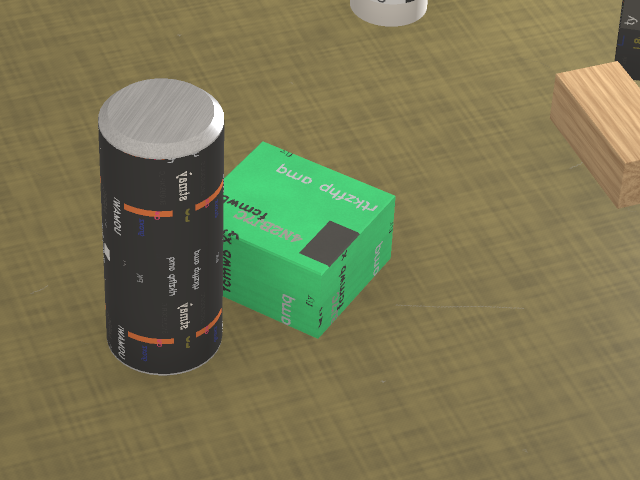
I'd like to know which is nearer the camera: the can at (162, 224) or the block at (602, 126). The can
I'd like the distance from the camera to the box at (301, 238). 38.2 inches
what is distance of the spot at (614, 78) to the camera 43.0 inches
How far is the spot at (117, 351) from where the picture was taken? 37.6 inches
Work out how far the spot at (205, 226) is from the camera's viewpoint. 35.6 inches
